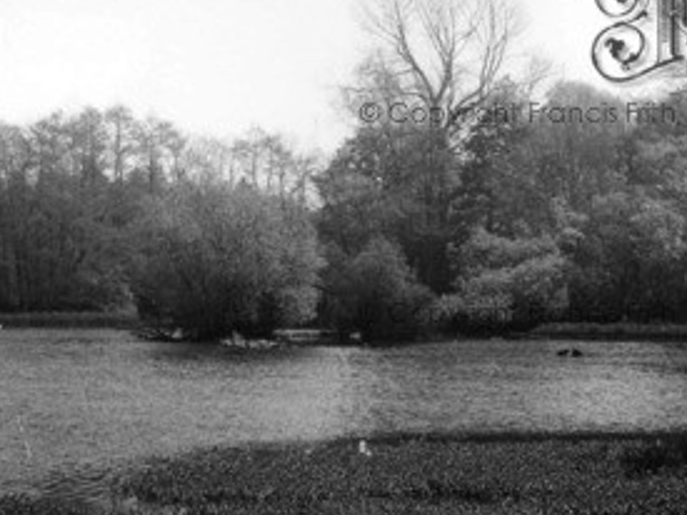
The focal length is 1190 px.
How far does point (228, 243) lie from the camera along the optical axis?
74956mm

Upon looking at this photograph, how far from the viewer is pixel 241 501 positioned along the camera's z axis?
21.8 metres

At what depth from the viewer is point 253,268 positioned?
245 feet

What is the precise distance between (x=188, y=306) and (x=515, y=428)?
4531 cm

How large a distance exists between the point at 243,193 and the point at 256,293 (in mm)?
6615

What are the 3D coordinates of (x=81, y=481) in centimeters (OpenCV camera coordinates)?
(-531, 455, 2367)

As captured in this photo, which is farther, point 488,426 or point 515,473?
point 488,426

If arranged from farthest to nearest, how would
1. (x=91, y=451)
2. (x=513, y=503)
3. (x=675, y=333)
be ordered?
(x=675, y=333), (x=91, y=451), (x=513, y=503)

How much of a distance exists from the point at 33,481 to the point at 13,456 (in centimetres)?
338

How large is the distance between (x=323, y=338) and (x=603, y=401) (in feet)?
136

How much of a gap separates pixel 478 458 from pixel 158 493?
24.9 ft

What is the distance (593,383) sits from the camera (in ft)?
152

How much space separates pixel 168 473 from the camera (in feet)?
79.0

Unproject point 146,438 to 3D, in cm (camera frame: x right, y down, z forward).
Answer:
(-503, 464, 3004)

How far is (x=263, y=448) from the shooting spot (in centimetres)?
2853

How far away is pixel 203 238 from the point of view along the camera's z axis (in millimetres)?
75136

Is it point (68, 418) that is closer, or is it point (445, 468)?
point (445, 468)

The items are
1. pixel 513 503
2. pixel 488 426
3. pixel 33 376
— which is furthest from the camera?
pixel 33 376

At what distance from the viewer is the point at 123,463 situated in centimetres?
2599

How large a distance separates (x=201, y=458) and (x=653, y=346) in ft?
163

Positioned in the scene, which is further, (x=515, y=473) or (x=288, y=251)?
(x=288, y=251)

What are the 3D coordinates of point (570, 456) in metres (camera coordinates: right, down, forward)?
(4.94, 4.38, 26.92)

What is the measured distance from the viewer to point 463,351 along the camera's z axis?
66904 mm
